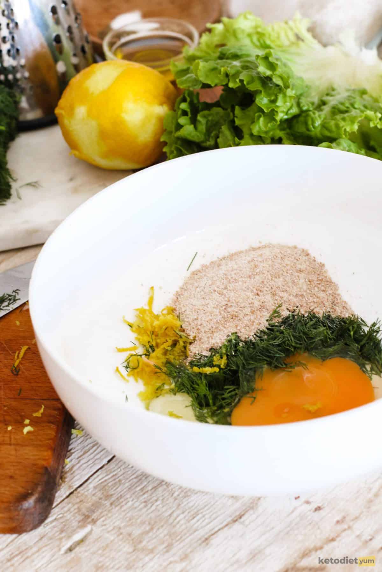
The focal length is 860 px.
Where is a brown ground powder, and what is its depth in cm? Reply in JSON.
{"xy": [253, 292], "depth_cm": 43.0}
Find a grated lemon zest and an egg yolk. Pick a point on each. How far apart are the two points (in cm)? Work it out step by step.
Grated lemon zest: at (155, 348), depth: about 41.1 cm
Egg yolk: at (304, 391), depth: about 37.2 cm
Gap in the image plane: about 6.8 cm
Depth gap = 41.1 - 37.2 = 3.9 cm
Straight-line distance = sqrt(gap in the image plane^2 + depth gap^2) = sqrt(6.8^2 + 3.9^2) = 7.8 cm
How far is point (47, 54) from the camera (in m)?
0.585
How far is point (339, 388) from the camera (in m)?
0.376
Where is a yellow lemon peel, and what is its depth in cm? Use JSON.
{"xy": [116, 114], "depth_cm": 51.6}
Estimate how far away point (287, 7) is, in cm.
64.8
